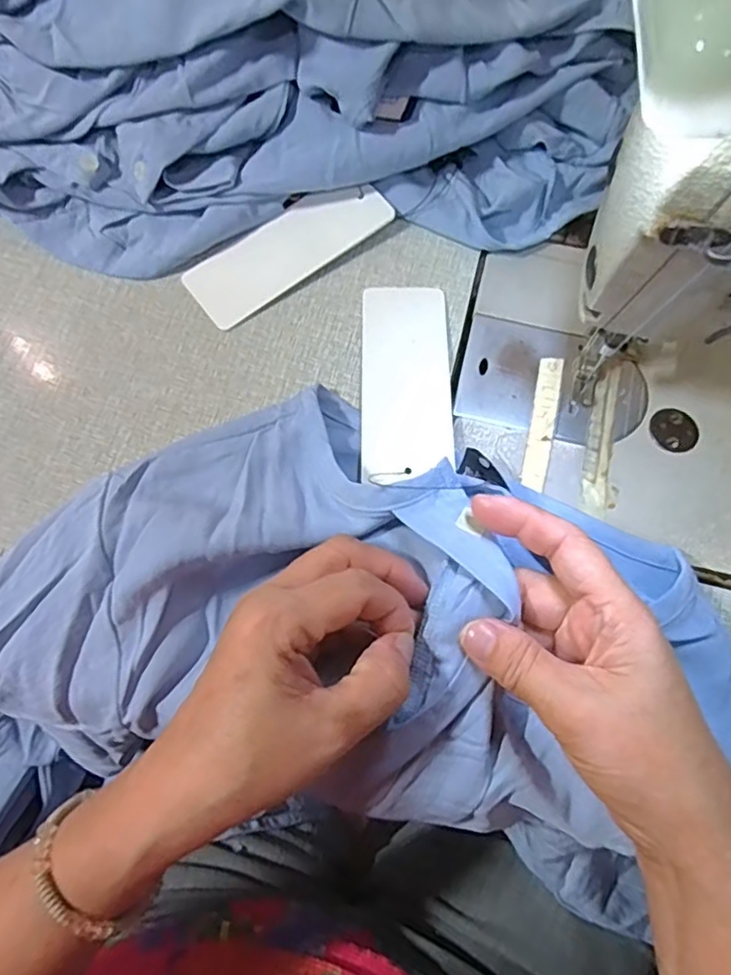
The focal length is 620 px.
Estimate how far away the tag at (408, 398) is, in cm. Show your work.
Endpoints: (408, 286), (408, 479)
Physical size ≈ 10.0 cm
Apparent size = 479 − 286 = 193 px
Distance from the camera = focal length × physical size ÷ apparent size = 620 × 10.0 ÷ 193 = 32.1 cm
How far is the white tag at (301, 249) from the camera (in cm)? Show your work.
Endpoints: (199, 306), (379, 194)
Physical size ≈ 11.9 cm
Apparent size = √((379 − 199)² + (306 − 194)²) = 212 px
Distance from the camera = focal length × physical size ÷ apparent size = 620 × 11.9 ÷ 212 = 34.8 cm
